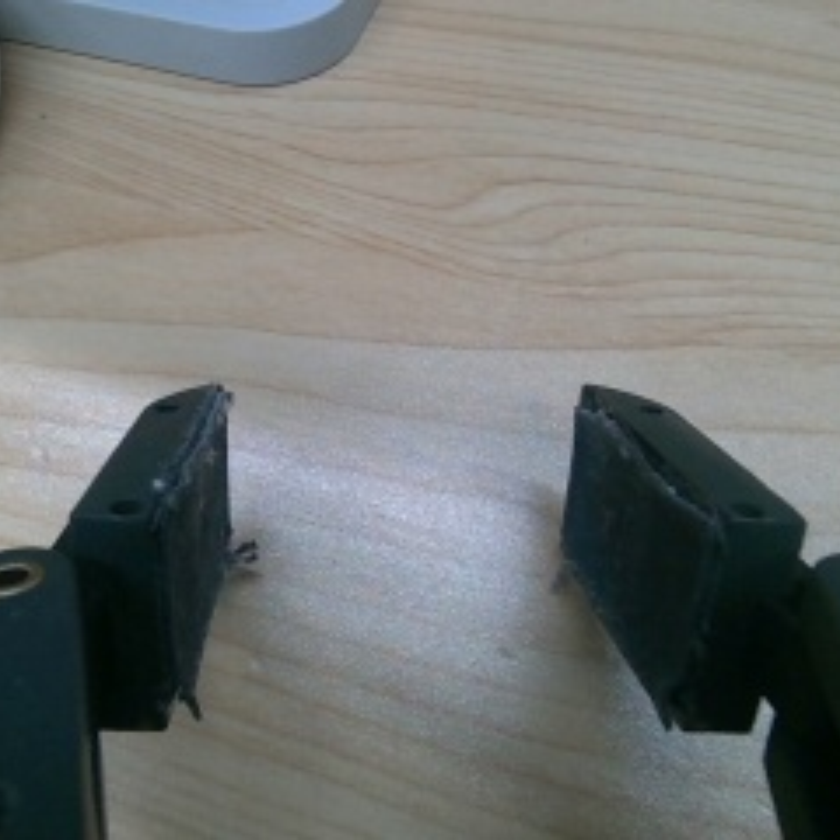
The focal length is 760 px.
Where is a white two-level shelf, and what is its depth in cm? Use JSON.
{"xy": [194, 36], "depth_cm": 15.5}
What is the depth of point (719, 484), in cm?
6.8
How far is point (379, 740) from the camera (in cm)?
9.6
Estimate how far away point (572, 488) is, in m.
0.094
